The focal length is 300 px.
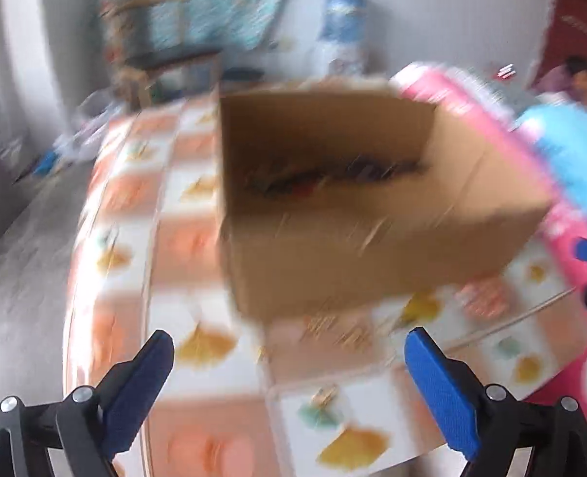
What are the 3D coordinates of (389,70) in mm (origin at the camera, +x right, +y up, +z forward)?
(707, 1247, 1880)

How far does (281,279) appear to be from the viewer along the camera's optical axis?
17.3 centimetres

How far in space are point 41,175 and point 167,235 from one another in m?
1.443

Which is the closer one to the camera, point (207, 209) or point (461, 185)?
point (207, 209)

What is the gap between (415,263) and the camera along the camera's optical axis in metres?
0.201

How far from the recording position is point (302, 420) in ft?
0.599

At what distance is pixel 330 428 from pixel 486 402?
0.152 m

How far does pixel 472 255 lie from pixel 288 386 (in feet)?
0.598

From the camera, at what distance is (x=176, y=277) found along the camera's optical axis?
10.05 inches

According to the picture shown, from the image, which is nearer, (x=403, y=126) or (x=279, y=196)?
(x=279, y=196)

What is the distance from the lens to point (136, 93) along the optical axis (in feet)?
4.347

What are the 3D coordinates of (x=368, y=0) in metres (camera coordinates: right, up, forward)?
(0.494, 1.568, 1.448)

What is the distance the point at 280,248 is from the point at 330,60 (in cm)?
179.5

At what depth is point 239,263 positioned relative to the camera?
6.03 inches

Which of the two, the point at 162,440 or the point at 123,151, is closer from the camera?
the point at 162,440

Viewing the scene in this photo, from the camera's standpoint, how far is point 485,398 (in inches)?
2.38

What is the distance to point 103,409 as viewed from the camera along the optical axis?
5.7 cm
